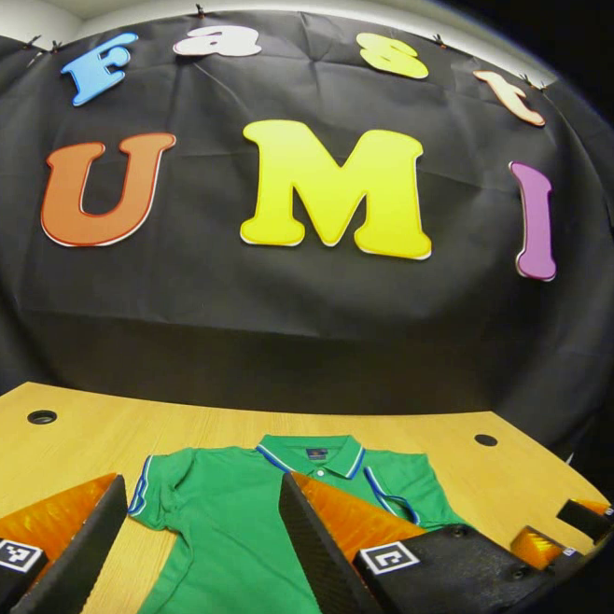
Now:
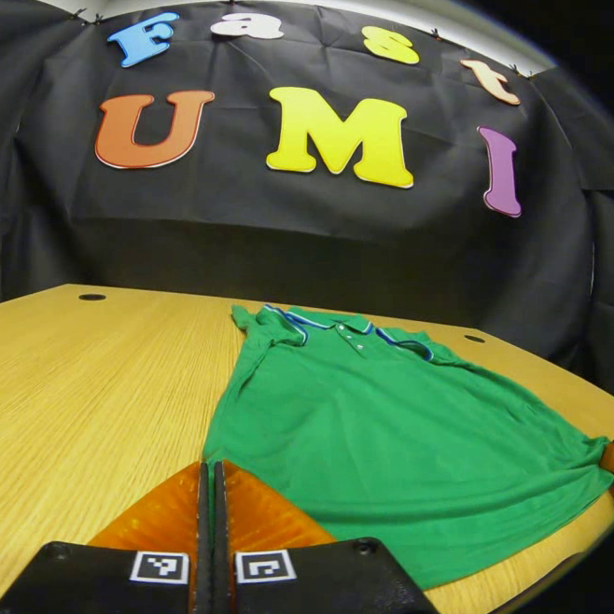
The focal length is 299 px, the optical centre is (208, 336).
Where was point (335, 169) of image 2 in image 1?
[330, 239]
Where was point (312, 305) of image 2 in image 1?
[302, 413]
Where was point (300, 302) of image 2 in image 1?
[290, 409]
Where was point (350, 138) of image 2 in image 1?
[349, 191]
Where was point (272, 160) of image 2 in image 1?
[247, 230]
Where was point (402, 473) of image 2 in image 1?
out of view
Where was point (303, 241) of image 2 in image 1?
[289, 341]
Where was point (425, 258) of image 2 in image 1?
[442, 344]
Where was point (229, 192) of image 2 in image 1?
[194, 281]
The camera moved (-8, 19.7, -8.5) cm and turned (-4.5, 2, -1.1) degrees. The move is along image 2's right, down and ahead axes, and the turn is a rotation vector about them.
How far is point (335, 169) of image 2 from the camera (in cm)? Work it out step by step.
Match in image 1: (330, 239)
Lens distortion: too large to triangulate
Depth by eye ≈ 51.0 cm
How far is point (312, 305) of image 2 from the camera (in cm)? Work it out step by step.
Match in image 1: (302, 413)
Lens distortion: too large to triangulate
Depth by eye ≈ 60.7 cm
